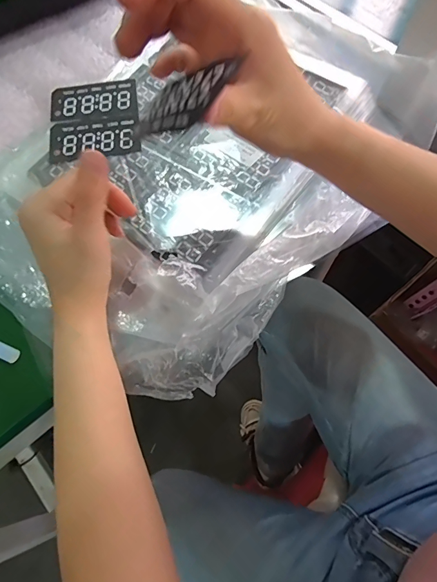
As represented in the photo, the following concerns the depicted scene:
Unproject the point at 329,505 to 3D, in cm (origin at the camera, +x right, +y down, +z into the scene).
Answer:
(15.4, 29.8, 51.7)

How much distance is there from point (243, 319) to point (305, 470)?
60.0 centimetres

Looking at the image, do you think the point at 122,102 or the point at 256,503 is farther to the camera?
the point at 256,503

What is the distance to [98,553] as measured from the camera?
9.30 inches

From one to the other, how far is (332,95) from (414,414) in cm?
38.2

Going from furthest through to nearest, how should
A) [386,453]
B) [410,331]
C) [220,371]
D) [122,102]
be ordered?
[410,331]
[386,453]
[122,102]
[220,371]

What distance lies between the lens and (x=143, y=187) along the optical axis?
0.357m

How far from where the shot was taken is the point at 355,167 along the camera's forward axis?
0.257m

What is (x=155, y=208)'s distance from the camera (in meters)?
0.349

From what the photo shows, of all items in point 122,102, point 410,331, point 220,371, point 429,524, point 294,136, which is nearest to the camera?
point 294,136

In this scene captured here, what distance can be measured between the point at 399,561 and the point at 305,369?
0.794 ft

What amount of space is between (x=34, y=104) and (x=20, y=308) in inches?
9.22

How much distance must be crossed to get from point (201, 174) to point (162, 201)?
49mm

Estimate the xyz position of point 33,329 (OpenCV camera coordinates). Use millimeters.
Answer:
(-156, 33, 314)

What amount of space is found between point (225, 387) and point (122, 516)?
82.8 cm

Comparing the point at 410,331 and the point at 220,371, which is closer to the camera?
the point at 220,371

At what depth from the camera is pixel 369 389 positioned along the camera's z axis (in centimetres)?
47.8

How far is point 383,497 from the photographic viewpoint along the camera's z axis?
0.422m

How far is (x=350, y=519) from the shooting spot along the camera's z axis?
0.422 meters

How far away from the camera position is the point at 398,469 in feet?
1.432

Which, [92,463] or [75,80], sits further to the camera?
[75,80]

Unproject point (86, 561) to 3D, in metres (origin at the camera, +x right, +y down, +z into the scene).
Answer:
(-0.083, 0.171, 0.235)

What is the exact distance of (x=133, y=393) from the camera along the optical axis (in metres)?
0.304
